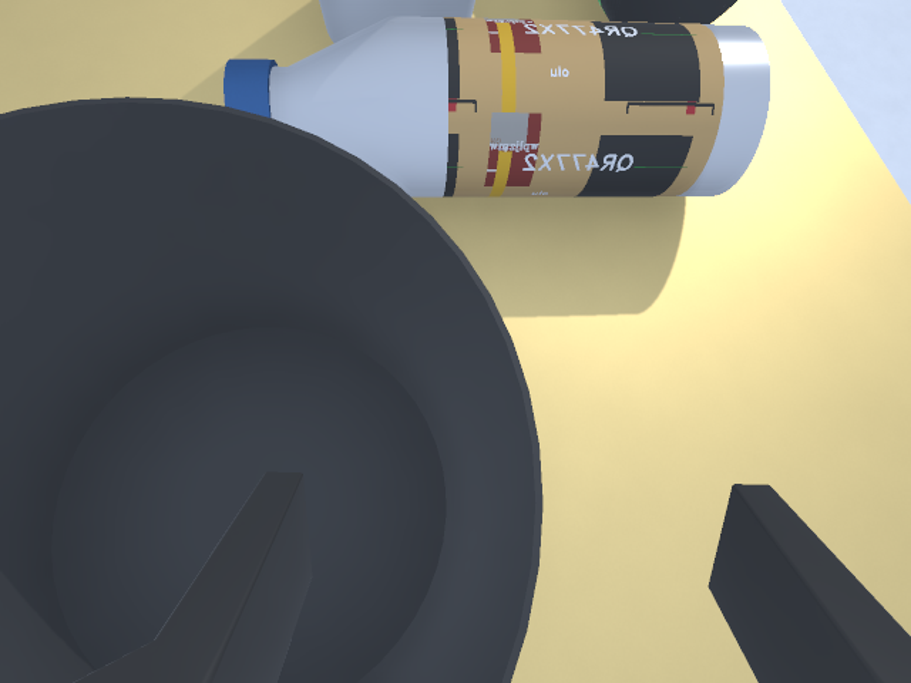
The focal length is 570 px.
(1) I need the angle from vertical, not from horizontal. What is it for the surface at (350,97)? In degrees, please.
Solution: 52 deg
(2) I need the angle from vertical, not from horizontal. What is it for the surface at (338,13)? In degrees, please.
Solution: 5 deg
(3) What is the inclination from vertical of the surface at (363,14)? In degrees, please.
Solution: 4 deg
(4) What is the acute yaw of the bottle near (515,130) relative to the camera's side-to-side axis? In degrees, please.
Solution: 3 deg
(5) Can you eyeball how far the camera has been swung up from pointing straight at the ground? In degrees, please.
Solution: 19 deg
